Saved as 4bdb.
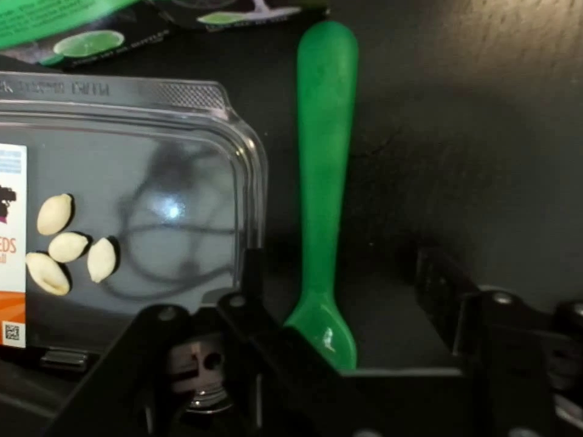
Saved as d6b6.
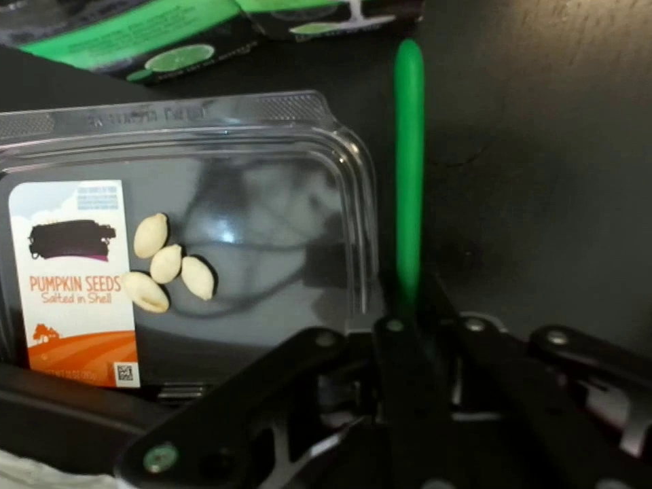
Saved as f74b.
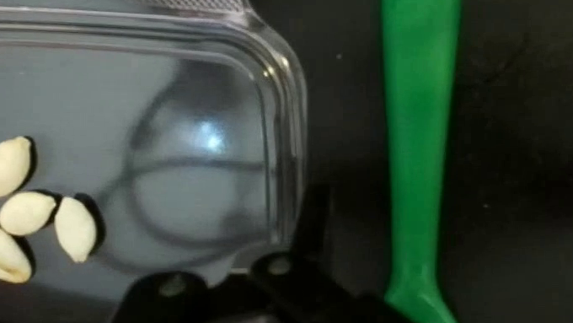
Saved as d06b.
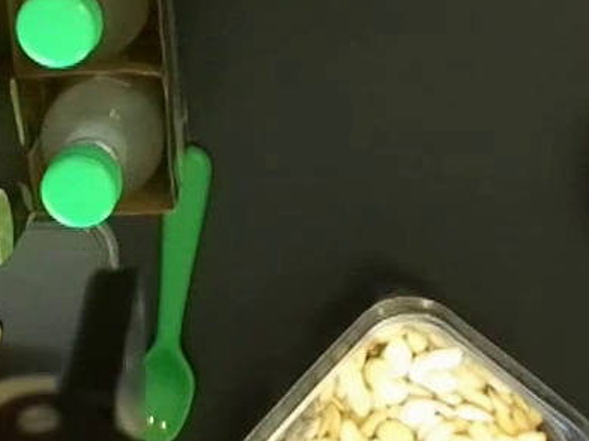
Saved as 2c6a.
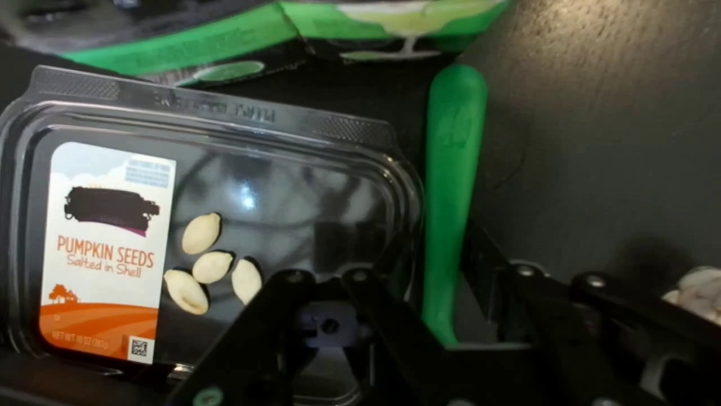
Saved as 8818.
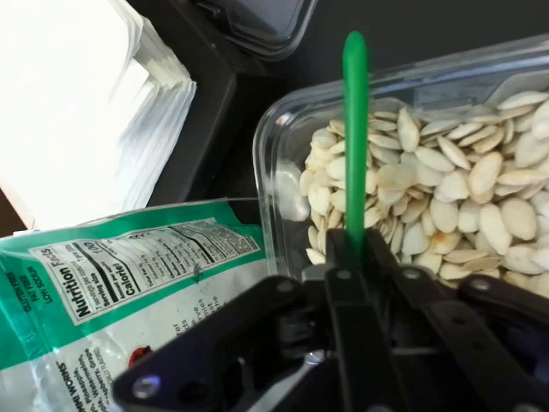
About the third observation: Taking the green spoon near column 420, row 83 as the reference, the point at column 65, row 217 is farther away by 3.6 centimeters.
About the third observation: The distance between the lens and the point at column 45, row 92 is 19.6 centimeters.
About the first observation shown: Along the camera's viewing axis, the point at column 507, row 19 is 16.6 centimeters out.
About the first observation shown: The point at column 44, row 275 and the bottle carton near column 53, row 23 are 10.9 centimeters apart.
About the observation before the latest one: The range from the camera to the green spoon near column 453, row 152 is 16.4 centimeters.
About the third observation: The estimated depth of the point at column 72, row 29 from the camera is 19.1 centimeters.
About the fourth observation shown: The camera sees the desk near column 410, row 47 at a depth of 52.0 centimeters.
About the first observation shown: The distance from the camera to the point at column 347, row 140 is 17.0 centimeters.
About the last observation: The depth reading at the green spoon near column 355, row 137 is 14.6 centimeters.
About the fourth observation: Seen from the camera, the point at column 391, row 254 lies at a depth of 55.6 centimeters.
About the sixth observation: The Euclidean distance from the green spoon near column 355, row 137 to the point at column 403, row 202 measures 6.3 centimeters.
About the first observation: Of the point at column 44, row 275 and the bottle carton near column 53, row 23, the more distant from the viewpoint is the point at column 44, row 275.
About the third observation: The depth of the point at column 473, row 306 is 18.0 centimeters.
